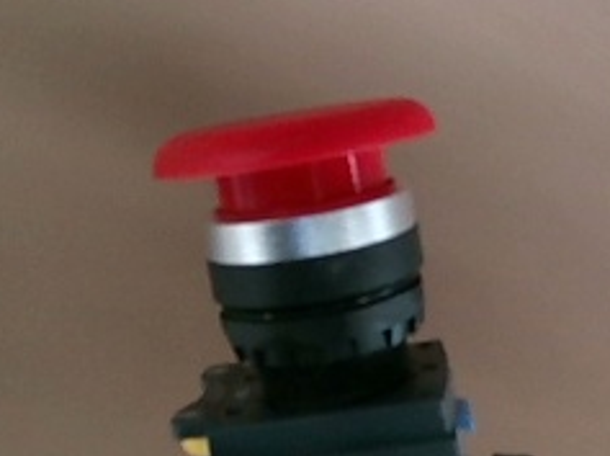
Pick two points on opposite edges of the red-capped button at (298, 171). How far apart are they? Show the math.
True size ≈ 1.3 cm
Edge pixels: (289, 115), (305, 212)
Size in the image = √((305 - 289)² + (212 - 115)²) = 98 px
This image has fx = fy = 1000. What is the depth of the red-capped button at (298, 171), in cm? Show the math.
Depth = focal length × true size / size in the image = 1000 × 1.3 / 98 = 13.3 cm
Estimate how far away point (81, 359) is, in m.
0.322
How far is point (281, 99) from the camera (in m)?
0.313
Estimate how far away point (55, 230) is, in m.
0.314
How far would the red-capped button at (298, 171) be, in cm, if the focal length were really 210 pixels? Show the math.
Depth = focal length × true size / size in the image = 210 × 1.3 / 98 = 2.8 cm
